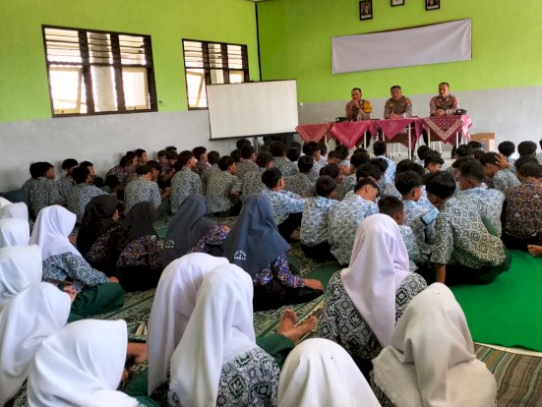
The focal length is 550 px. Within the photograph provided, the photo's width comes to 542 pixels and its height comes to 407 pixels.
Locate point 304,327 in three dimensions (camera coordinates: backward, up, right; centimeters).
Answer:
(-266, -60, 16)

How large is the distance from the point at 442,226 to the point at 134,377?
1.91 metres

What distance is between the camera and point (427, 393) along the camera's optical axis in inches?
55.4

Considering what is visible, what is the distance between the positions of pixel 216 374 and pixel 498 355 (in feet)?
4.92

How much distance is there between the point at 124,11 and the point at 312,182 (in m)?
4.71

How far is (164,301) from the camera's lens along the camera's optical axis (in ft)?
6.51

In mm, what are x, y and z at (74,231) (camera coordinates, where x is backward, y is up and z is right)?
(-5773, -291, -2054)

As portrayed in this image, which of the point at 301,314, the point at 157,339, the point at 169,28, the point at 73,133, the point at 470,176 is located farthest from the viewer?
the point at 169,28

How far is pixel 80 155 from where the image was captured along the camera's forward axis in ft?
24.8

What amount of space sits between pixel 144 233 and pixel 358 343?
208 cm

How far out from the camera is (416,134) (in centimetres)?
772

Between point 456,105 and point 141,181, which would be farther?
point 456,105

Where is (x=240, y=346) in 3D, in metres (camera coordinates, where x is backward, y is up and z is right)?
(-1.74, -0.45, -0.10)

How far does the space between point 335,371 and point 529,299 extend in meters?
2.36

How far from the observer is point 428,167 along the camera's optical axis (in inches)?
196

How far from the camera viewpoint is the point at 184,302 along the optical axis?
2.00 metres

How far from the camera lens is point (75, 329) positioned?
4.67 feet

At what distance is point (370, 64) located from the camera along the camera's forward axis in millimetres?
9969

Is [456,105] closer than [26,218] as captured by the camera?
No

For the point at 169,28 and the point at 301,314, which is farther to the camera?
the point at 169,28

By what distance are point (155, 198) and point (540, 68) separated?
6.59 metres

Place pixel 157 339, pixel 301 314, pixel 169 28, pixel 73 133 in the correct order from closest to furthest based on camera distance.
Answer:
pixel 157 339 < pixel 301 314 < pixel 73 133 < pixel 169 28

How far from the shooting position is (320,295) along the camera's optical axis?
339cm
